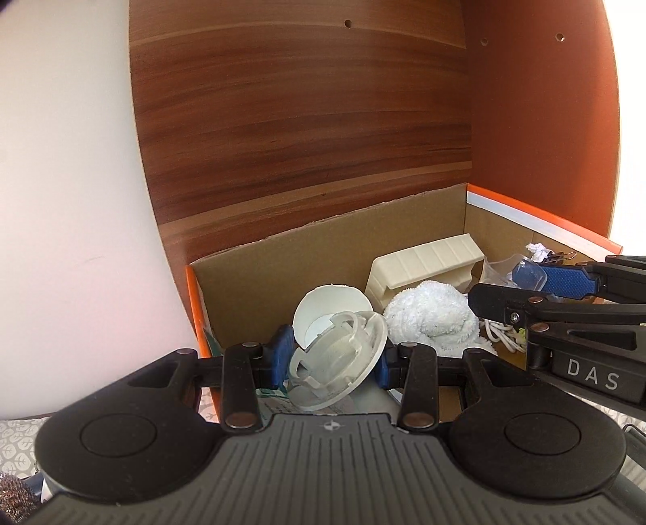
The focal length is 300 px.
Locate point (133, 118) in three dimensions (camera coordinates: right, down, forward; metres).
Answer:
(-0.140, -0.102, 0.158)

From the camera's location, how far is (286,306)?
0.240 m

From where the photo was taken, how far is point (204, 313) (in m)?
0.159

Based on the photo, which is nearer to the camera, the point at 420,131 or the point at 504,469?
the point at 504,469

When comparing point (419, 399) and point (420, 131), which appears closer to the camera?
point (419, 399)

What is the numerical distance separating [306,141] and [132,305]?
19.5 cm

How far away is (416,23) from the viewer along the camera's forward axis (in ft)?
0.709

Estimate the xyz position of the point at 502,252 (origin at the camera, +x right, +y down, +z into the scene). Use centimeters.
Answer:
(18.6, -1.2, 28.7)

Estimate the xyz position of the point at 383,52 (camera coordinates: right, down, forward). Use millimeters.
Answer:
(46, -189, 215)

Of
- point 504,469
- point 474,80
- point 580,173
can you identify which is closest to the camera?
point 504,469

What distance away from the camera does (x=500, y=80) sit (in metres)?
0.234

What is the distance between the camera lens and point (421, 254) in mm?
247

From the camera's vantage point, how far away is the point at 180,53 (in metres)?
0.147

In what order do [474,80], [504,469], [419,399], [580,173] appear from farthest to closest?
[474,80] → [580,173] → [419,399] → [504,469]

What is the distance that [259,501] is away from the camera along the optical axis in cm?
3.6

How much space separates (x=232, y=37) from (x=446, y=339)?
0.883 feet

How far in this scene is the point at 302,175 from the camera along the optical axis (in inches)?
8.84

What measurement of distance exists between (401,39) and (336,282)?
0.786 ft

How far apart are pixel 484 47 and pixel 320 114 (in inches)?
8.33

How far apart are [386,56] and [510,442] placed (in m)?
0.282

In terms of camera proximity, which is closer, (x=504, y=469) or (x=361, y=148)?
(x=504, y=469)

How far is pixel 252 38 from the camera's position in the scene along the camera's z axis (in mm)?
165

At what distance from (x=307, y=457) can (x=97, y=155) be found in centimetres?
22.9
